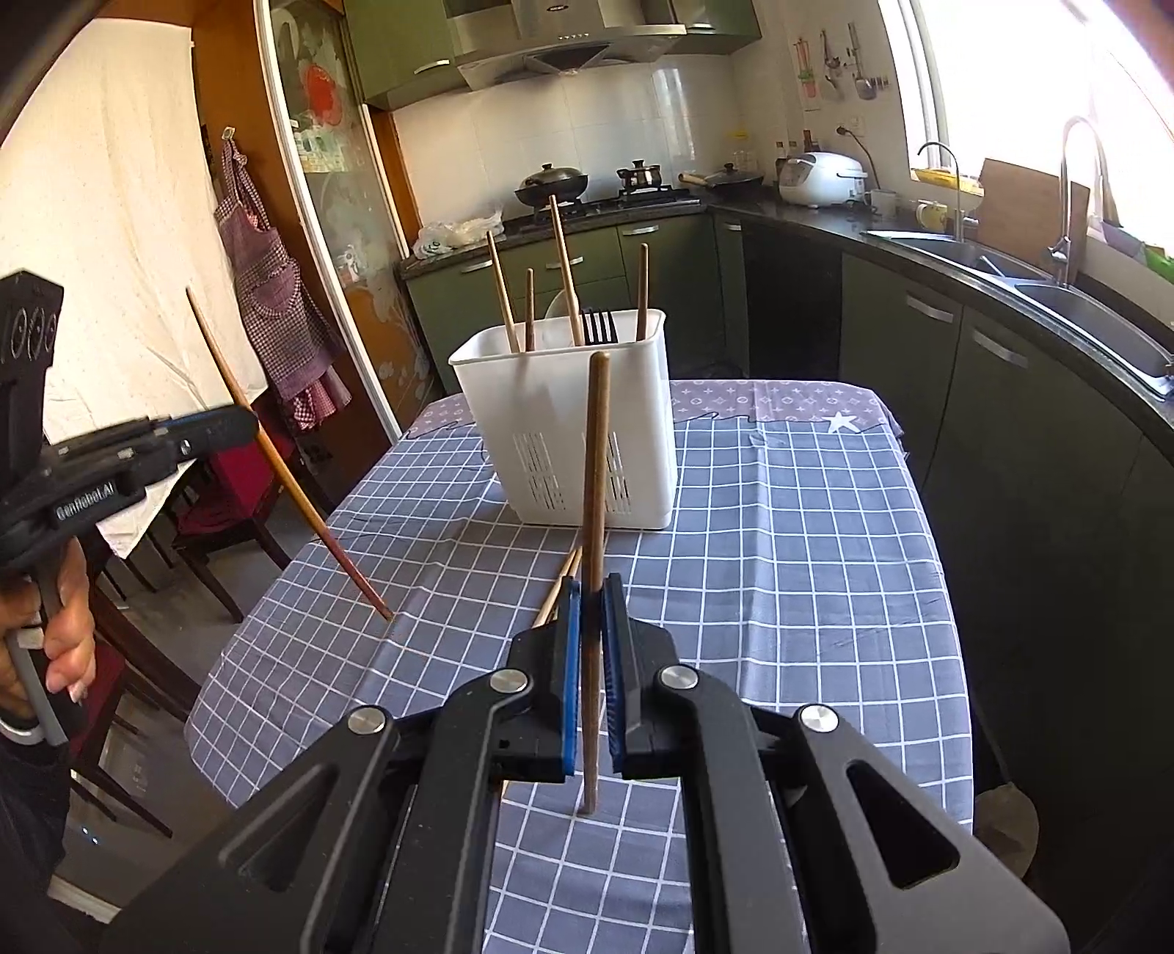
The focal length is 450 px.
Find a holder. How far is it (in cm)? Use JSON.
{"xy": [513, 397], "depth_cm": 29.3}
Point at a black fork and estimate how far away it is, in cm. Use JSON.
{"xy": [599, 328], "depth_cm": 30.4}
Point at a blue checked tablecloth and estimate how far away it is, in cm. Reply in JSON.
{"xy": [770, 550], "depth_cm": 30.6}
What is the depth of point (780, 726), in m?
0.068
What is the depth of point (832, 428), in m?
0.397
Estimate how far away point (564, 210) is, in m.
1.685
